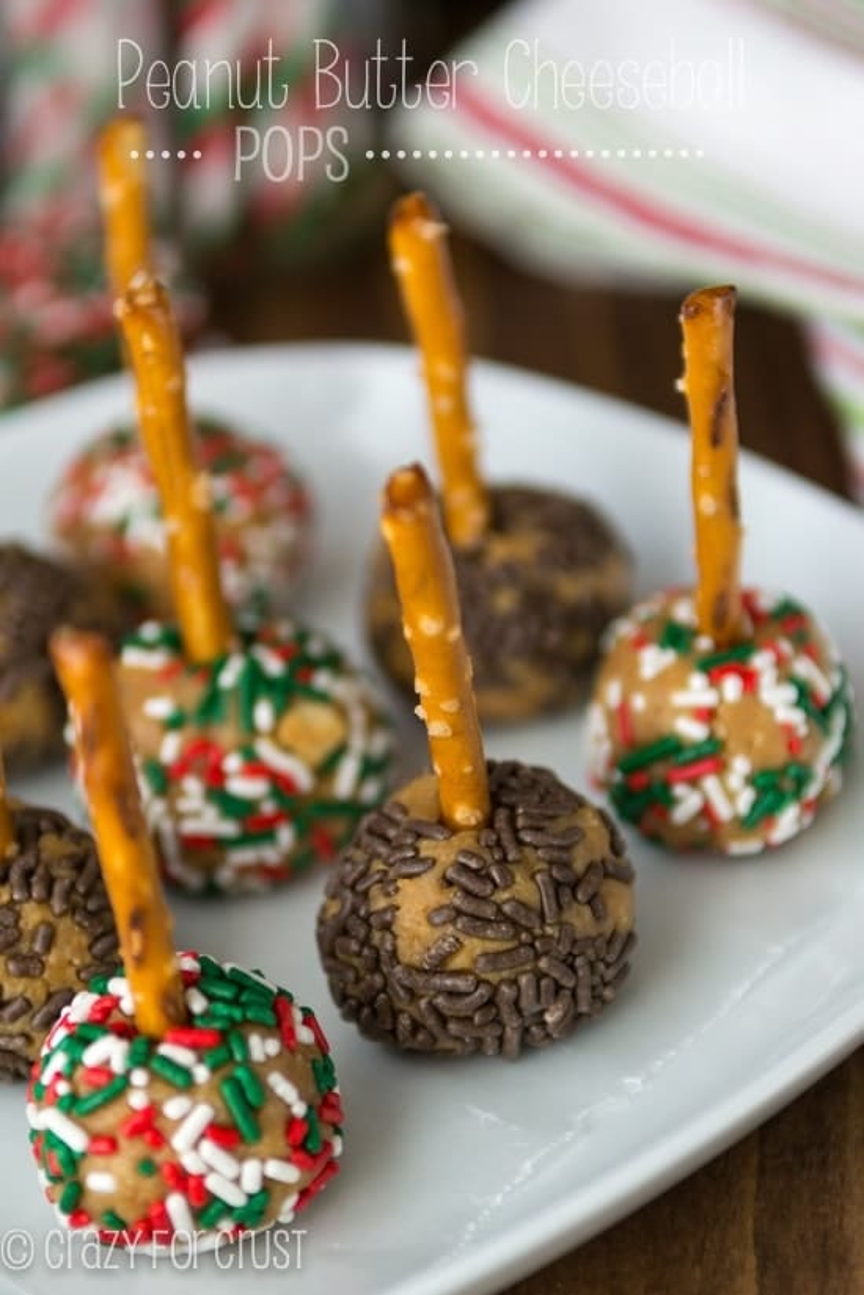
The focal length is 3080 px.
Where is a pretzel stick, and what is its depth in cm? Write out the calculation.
Pixel: (120, 829)
Edge pixels: (76, 631), (164, 1033)
Span in the image = √((164 - 76)² + (1033 - 631)²) = 412 px
Real span ≈ 4.2 cm
Depth = focal length × real span / span in the image = 3080 × 4.2 / 412 = 31.4 cm
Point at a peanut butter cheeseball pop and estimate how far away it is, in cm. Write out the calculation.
Pixel: (168, 1046)
Edge pixels: (69, 631), (211, 1243)
Span in the image = √((211 - 69)² + (1243 - 631)²) = 628 px
Real span ≈ 6.7 cm
Depth = focal length × real span / span in the image = 3080 × 6.7 / 628 = 32.9 cm
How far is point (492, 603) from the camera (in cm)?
40.2
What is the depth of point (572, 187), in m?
0.466
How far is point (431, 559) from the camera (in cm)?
32.6
